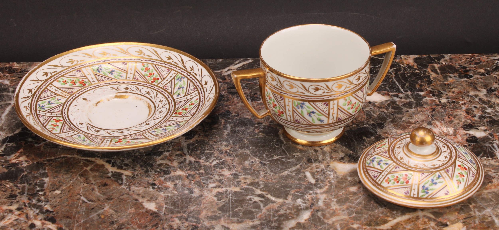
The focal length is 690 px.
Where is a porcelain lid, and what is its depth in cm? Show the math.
Position in the image: (420, 170)
Edge pixels: (358, 165), (482, 175)
Size in pixels = √((482 − 358)² + (175 − 165)²) = 124 px
Actual size ≈ 9.6 cm
Distance = focal length × actual size ÷ size in pixels = 690 × 9.6 ÷ 124 = 53.4 cm
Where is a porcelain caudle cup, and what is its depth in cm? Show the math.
Position in the image: (314, 80)
Edge pixels: (245, 104), (394, 51)
Size in pixels = √((394 − 245)² + (104 − 51)²) = 158 px
Actual size ≈ 13.6 cm
Distance = focal length × actual size ÷ size in pixels = 690 × 13.6 ÷ 158 = 59.4 cm
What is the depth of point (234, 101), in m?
0.678
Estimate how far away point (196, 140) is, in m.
0.624
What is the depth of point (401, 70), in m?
0.710
